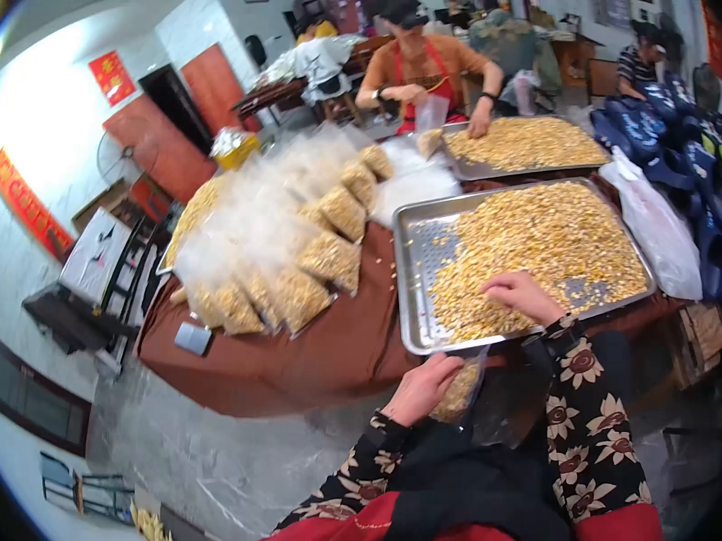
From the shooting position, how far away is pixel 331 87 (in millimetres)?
2440

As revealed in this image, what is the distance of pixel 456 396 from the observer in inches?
17.76

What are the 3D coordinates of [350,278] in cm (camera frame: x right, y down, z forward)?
(-2.5, 1.8, 63.7)

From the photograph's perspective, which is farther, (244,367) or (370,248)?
(370,248)

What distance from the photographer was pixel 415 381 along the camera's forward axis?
37.0 cm

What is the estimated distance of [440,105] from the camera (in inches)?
29.82

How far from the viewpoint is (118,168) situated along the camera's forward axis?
1954mm

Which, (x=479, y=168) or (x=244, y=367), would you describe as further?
(x=479, y=168)

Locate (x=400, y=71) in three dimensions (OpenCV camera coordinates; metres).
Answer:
(0.158, -0.808, 0.912)

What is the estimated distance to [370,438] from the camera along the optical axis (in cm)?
34.5

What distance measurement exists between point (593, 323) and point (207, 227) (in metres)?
0.96

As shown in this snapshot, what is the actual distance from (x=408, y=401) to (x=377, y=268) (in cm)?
36.3

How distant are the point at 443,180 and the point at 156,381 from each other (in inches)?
94.79

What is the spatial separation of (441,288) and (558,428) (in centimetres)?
36.6

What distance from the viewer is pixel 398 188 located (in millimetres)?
835

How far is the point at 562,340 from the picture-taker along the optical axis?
308mm

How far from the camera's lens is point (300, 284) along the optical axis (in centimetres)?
60.7

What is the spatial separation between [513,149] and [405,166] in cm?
39.1

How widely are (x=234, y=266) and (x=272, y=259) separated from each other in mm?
109

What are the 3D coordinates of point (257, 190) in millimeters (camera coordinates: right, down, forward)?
(-300, -231, 743)
